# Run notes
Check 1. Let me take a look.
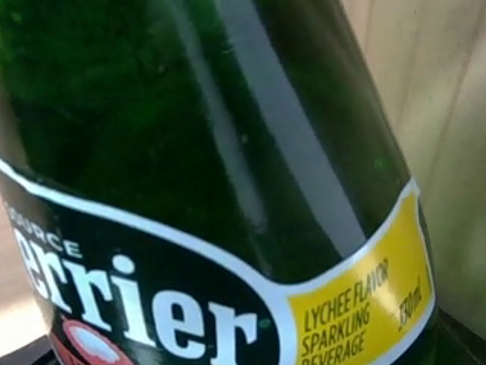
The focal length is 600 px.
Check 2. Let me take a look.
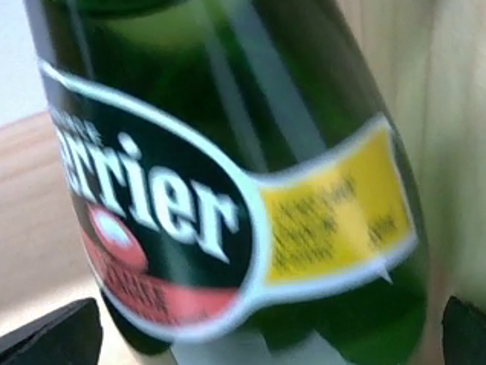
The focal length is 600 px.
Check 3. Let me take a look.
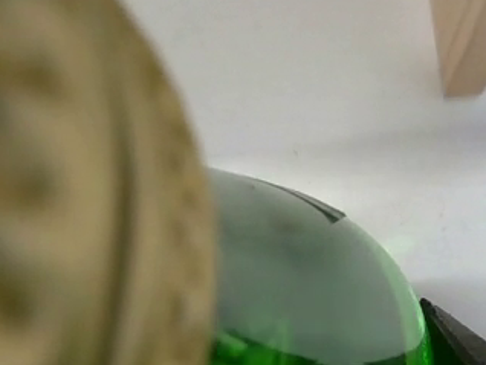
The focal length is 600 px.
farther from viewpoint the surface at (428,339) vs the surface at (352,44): The surface at (352,44).
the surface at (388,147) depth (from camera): 23.1 cm.
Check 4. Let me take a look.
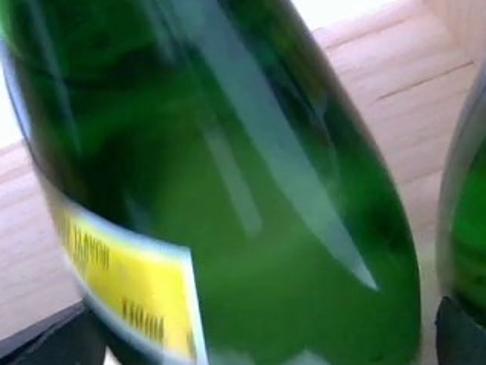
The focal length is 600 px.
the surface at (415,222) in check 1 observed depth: 8.8 cm.
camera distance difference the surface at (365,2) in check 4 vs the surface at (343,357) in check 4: 16.9 cm.
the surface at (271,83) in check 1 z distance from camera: 6.5 cm.
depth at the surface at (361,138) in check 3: 23.3 cm.
